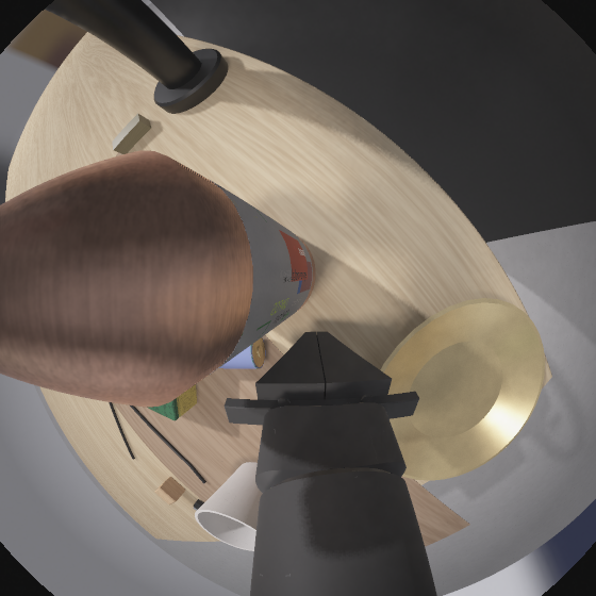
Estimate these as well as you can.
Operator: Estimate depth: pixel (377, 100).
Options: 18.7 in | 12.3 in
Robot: 18.7 in
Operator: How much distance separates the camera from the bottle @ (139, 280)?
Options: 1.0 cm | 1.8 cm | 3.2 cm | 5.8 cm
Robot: 3.2 cm
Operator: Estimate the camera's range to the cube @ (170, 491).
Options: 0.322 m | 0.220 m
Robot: 0.220 m
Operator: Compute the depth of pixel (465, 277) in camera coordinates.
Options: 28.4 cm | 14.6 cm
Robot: 14.6 cm
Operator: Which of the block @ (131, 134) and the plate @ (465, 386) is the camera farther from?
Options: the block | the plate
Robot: the block
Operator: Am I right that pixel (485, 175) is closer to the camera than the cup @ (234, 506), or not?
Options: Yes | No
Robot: No
